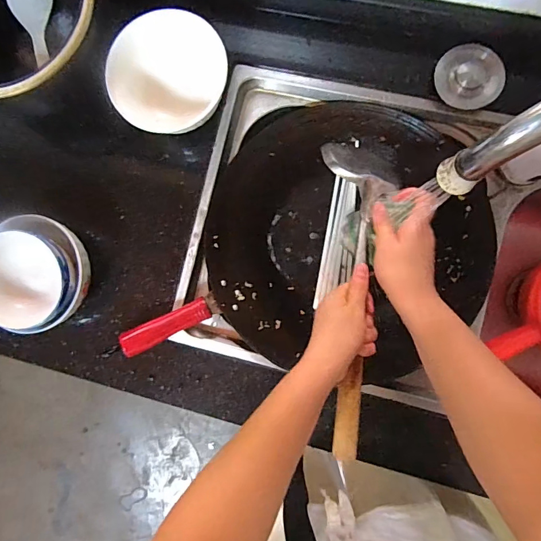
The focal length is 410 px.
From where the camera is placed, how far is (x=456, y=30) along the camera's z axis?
1.677ft

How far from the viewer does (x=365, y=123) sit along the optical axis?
0.58 m

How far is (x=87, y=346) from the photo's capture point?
574mm

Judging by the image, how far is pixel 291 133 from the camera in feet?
1.96

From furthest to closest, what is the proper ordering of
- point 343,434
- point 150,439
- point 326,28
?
point 150,439, point 326,28, point 343,434

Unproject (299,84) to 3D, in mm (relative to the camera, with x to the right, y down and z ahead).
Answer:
(40, -263, 572)

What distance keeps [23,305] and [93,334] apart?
9.7cm

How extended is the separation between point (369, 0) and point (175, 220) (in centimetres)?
37.7

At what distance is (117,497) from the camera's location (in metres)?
1.37

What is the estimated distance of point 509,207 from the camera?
0.55 meters

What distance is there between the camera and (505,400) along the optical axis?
35.2cm

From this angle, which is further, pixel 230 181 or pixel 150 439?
pixel 150 439

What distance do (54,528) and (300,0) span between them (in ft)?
5.47

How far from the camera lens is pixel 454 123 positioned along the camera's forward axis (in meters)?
0.55

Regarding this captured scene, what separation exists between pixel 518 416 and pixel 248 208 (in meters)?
0.41

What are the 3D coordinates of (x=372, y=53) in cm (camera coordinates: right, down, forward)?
(13.7, -29.5, 55.4)

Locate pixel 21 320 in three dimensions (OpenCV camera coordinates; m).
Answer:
(-0.321, 0.064, 0.518)

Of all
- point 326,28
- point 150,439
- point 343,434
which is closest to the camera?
point 343,434

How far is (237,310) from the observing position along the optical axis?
565 millimetres

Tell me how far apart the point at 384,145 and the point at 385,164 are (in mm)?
65

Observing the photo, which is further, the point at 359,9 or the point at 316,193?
the point at 316,193

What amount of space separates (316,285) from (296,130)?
0.23m

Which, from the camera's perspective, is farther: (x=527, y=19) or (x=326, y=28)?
(x=326, y=28)
